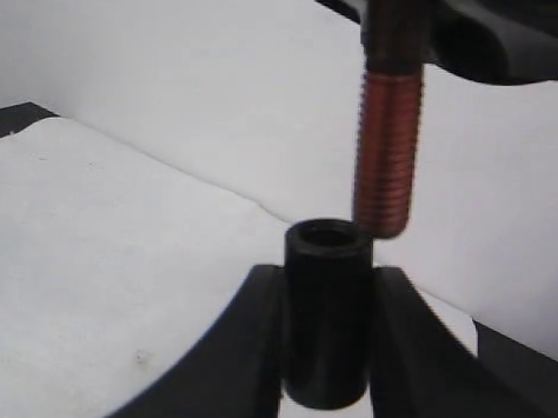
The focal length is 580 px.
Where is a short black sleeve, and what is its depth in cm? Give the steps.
Location: (327, 327)
Opposite edges: (329, 219), (329, 410)
Size in the image = 410 - 219 = 191 px
Actual size ≈ 3.6 cm
Depth = focal length · actual size / size in the image = 580 · 3.6 / 191 = 10.9 cm
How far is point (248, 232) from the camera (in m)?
0.696
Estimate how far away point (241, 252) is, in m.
0.647
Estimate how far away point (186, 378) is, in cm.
7.6
